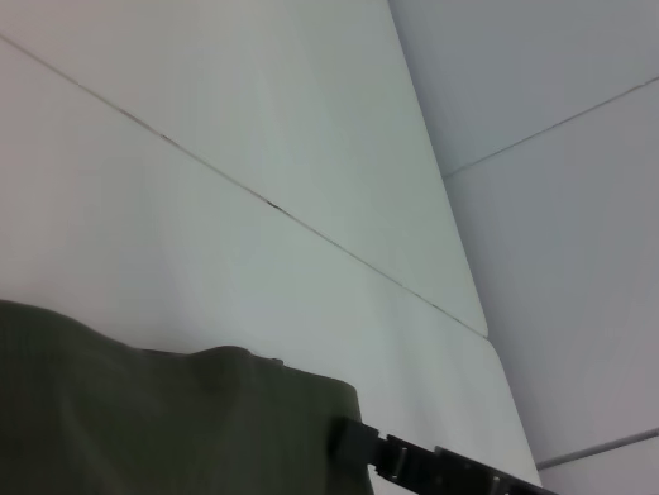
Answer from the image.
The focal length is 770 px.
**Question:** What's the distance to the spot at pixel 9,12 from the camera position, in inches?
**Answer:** 13.7 inches.

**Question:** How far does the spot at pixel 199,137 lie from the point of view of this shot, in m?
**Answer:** 0.460 meters.

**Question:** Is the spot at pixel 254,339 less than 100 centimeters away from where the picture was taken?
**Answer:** Yes.

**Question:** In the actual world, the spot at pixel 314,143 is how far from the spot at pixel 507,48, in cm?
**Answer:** 47.5 centimeters.

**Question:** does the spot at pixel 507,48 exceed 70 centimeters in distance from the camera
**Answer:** Yes.

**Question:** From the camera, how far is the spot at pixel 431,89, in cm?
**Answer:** 105.0 centimeters.

